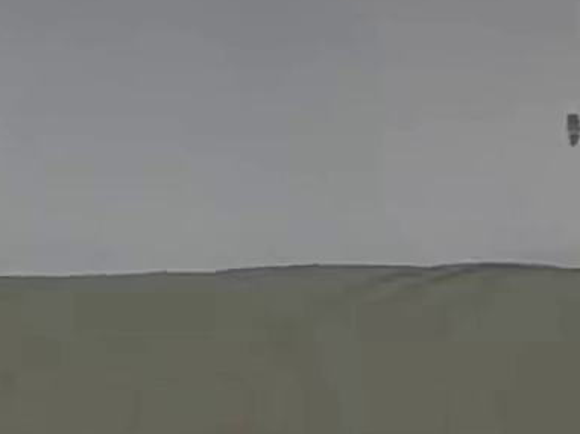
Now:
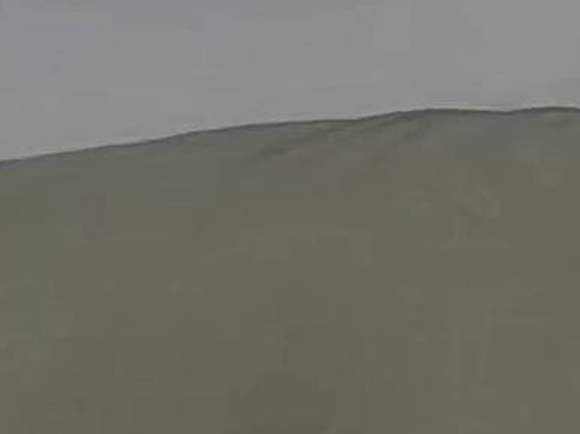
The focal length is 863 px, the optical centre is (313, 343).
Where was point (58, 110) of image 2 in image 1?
[113, 228]
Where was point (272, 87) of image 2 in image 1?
[333, 226]
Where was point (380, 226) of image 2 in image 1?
[457, 389]
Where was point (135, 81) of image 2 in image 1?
[195, 207]
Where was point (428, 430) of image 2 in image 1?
out of view
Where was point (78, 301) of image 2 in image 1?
out of view
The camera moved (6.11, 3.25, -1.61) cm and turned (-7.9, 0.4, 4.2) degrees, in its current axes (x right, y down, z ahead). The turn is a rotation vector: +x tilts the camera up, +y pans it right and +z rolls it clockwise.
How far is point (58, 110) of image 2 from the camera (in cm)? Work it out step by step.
Match in image 1: (113, 228)
Lens distortion: too large to triangulate
Depth: about 124.8 cm
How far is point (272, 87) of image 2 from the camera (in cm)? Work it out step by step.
Match in image 1: (333, 226)
Lens distortion: too large to triangulate
Depth: about 120.7 cm
